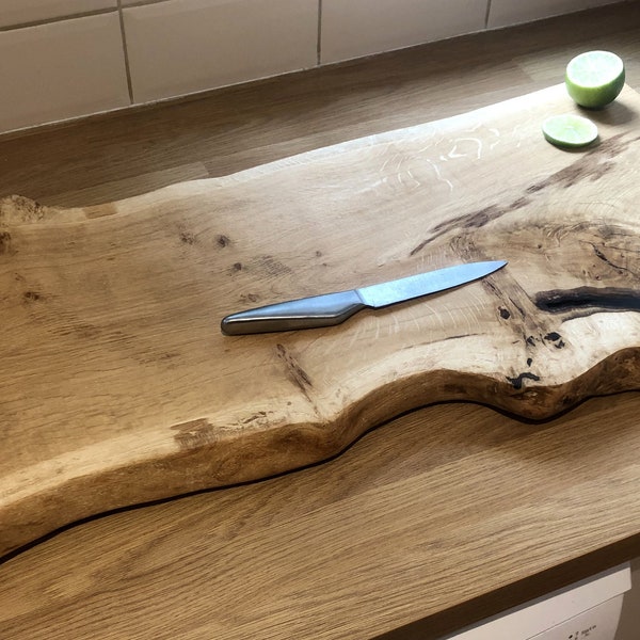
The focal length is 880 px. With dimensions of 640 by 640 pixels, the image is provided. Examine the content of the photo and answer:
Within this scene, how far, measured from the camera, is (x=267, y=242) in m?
0.84

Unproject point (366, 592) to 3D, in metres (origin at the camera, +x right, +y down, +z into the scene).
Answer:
(0.03, 0.19, 0.63)

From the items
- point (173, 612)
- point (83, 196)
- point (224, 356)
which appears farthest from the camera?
point (83, 196)

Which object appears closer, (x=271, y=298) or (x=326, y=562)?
(x=326, y=562)

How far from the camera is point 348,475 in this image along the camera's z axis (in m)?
0.71

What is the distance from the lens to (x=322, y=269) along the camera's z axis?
0.82 metres

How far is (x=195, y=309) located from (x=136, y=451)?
0.16 m

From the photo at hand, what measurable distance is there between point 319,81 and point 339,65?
0.05m

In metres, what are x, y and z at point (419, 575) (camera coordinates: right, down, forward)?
(0.07, 0.19, 0.64)

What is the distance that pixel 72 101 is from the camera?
1068mm

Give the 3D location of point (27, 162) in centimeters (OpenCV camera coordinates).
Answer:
(-34, -18, 102)

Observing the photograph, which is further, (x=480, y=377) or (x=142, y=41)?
(x=142, y=41)

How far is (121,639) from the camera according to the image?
1.98 ft

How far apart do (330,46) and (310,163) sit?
320 millimetres

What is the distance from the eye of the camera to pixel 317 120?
1095 mm

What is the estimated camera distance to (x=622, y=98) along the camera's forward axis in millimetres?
1014

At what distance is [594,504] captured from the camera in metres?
0.69

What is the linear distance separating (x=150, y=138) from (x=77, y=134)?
0.29 ft

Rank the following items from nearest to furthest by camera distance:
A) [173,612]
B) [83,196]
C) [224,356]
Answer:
[173,612]
[224,356]
[83,196]

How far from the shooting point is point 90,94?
42.2 inches

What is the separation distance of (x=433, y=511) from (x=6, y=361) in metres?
0.36

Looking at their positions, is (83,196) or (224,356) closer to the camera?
(224,356)

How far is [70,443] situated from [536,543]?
1.16 feet
